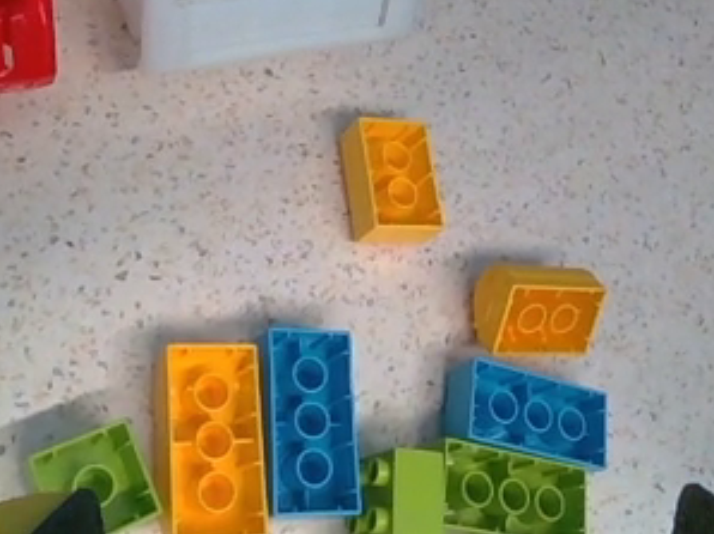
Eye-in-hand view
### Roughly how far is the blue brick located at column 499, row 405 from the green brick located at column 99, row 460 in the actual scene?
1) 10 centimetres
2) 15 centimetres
2

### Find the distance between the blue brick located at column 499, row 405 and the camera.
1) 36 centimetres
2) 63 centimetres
1

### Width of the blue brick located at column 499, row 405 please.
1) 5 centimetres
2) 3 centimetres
2

